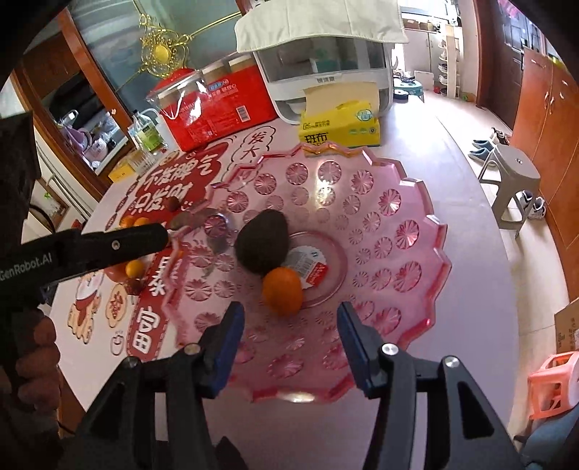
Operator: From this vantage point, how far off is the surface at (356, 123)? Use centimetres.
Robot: Its depth is about 29.5 centimetres.
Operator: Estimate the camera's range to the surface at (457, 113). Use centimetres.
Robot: About 146.2 centimetres from the camera.
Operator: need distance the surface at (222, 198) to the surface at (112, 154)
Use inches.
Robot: Close to 66.7 inches.
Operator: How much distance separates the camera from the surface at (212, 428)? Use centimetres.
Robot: Close to 17.1 centimetres.
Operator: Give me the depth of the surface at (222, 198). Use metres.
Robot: Somewhere near 0.267 metres.
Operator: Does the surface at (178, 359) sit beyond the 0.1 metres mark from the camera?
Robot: no
